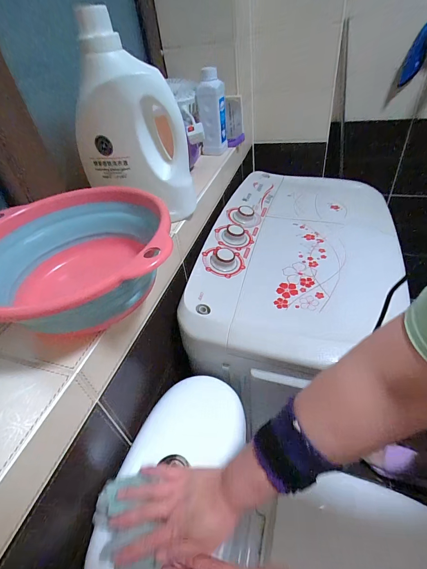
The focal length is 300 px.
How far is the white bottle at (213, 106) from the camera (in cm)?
80.9
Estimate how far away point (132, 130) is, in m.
0.467
